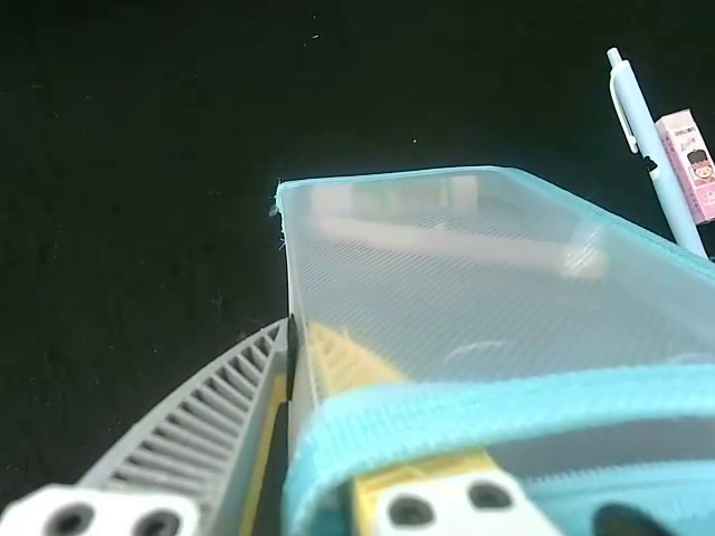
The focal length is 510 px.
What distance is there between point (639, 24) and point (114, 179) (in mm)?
422

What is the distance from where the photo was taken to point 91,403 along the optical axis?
0.351 metres

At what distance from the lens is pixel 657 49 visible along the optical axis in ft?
1.243

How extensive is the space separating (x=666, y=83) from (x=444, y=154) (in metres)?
0.169

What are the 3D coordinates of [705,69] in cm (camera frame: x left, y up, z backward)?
(-26.0, 13.8, -36.4)

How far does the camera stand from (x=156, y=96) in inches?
16.40

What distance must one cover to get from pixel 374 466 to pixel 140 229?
0.351m

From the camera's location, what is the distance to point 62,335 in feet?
1.203

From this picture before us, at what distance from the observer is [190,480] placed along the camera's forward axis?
7.8 cm

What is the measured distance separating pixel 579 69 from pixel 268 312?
29.4 centimetres

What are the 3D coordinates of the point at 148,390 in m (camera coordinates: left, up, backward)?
(0.135, -0.089, -0.350)

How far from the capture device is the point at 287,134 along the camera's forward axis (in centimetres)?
39.6

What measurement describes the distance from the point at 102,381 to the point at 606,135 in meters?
0.398

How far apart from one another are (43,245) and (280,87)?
0.220m

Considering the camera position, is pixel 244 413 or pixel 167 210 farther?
pixel 167 210

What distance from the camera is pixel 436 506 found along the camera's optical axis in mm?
67

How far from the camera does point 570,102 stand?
1.245 feet

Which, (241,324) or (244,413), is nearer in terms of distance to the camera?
(244,413)

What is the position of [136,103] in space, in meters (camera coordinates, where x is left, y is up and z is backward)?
(0.170, 0.129, -0.417)

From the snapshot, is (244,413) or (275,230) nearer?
(244,413)

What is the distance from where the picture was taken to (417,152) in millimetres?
382
